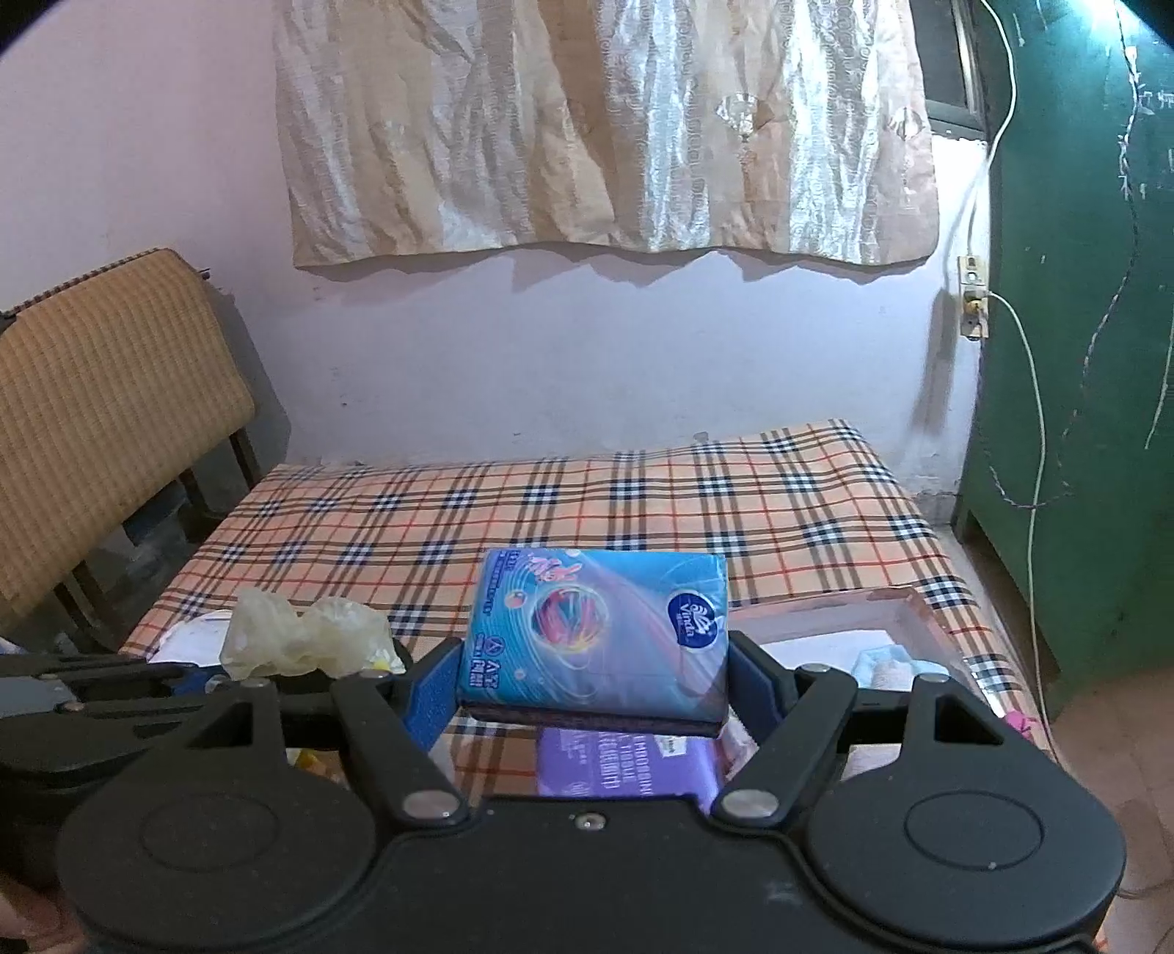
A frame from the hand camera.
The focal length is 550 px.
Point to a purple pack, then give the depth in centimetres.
(624, 760), 26.2 centimeters
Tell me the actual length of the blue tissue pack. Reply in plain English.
Tip to tip, the blue tissue pack measures about 6.4 centimeters.
